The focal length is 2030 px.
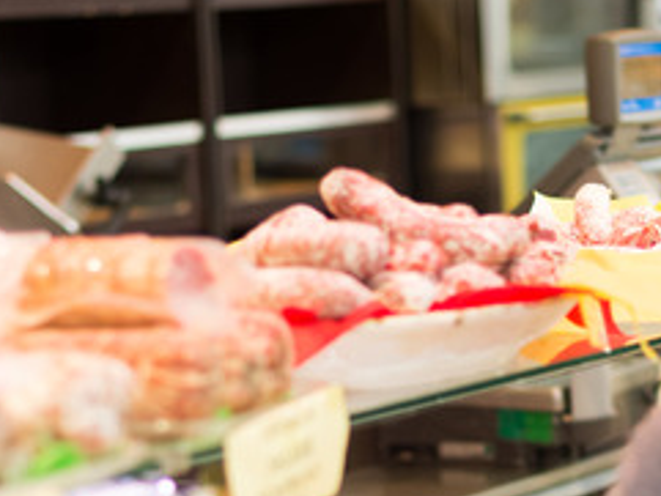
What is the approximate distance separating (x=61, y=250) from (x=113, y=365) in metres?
0.15

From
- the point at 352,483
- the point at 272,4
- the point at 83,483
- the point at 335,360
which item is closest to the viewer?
the point at 83,483

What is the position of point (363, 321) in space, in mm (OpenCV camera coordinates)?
(25, 57, 1558)

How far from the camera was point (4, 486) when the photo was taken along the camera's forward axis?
1176 millimetres

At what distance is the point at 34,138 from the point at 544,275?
314cm

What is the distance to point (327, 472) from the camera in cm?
135

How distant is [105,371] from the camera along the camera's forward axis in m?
1.23

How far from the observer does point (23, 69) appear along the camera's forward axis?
6.16 metres

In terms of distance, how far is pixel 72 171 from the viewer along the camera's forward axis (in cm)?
467

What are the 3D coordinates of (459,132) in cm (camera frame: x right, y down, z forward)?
(40, -35, 627)

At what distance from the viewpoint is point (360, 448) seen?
2.61 meters

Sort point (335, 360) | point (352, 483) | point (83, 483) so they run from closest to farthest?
point (83, 483) < point (335, 360) < point (352, 483)

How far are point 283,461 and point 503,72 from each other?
5.02 meters

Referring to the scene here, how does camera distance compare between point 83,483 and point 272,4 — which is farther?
point 272,4

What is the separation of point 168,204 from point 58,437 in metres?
4.43

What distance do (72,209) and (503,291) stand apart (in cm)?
339

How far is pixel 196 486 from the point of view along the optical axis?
1.38 m

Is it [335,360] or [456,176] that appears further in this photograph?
[456,176]

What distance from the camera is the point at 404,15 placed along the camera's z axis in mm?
6326

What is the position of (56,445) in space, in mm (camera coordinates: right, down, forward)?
(-162, 117, 1200)

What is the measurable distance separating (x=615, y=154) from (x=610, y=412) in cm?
70

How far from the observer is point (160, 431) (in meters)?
1.26
